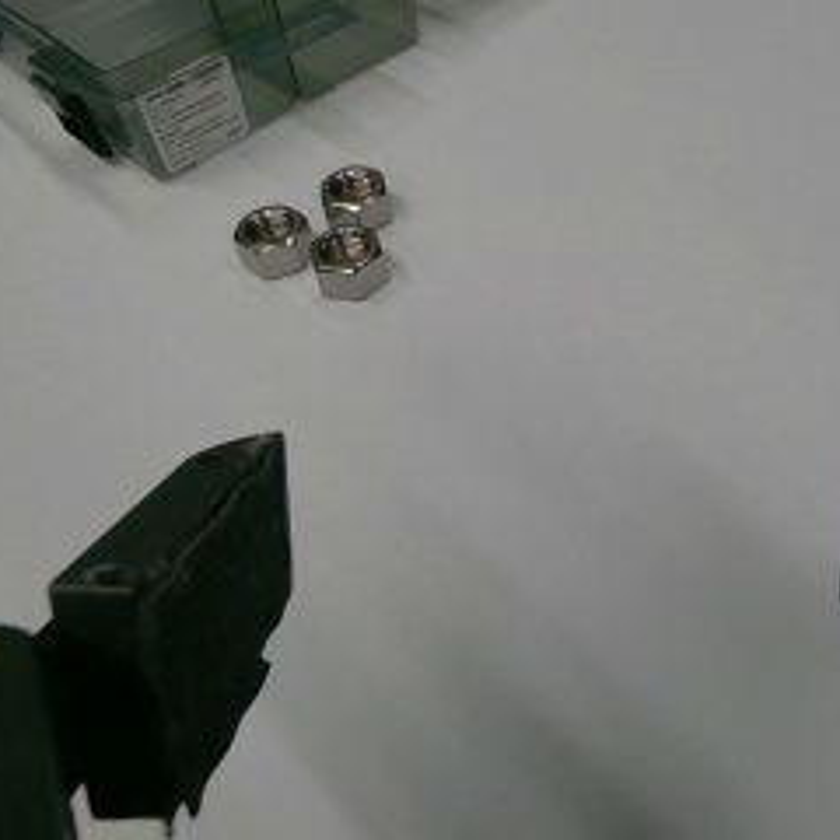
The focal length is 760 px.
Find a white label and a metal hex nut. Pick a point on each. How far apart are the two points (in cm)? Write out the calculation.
White label: pixel (190, 103), depth ≈ 26.0 cm
Metal hex nut: pixel (355, 201), depth ≈ 25.6 cm
Difference across the image ≈ 6.8 cm
Depth difference = 26.0 − 25.6 = 0.4 cm
Straight-line distance = √(difference across the image² + depth difference²) = √(6.8² + 0.4²) = 6.8 cm
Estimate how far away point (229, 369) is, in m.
0.218
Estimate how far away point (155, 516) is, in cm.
7.5
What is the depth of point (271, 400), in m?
0.210
